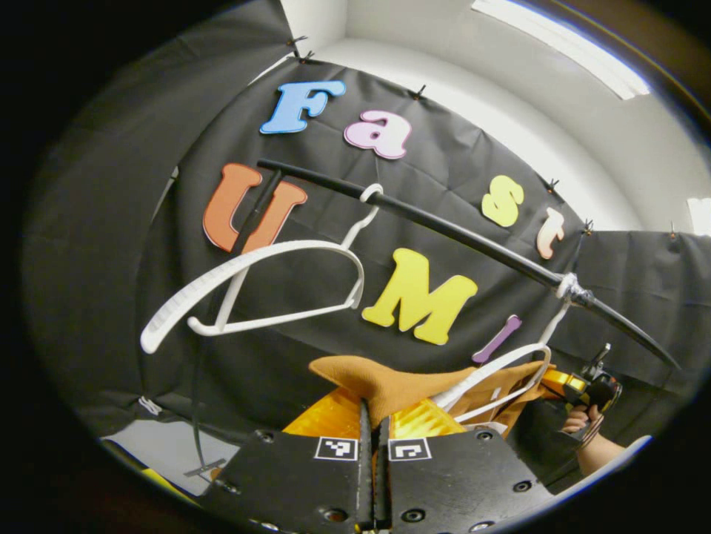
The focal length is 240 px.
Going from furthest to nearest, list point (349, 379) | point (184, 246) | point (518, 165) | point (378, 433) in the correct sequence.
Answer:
point (518, 165)
point (184, 246)
point (349, 379)
point (378, 433)

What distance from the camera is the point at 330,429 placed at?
7.8 centimetres

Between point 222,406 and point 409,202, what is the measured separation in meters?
1.111

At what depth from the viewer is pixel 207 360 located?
648mm

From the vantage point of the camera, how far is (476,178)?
0.699 metres

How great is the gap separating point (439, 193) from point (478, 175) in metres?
0.193

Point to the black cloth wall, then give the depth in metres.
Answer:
[284,361], 0.657 metres

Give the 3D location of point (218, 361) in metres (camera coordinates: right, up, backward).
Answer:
(-0.474, -0.355, -0.648)

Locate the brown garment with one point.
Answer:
(385, 386)

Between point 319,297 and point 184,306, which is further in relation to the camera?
point 319,297

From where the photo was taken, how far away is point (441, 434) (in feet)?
0.227

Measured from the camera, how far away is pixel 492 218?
2.325 ft

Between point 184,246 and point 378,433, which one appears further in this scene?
point 184,246

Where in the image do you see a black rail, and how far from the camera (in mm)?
(466, 236), 195 mm

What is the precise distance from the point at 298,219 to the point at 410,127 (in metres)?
0.522

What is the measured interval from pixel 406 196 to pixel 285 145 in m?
0.411

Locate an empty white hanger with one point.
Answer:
[252, 289]

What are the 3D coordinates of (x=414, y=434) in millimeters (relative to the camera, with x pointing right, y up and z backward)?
(22, -78, -71)

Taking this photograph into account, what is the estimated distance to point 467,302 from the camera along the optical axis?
2.343 ft

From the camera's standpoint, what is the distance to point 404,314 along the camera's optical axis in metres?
0.682

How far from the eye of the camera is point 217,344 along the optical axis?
24.87 inches
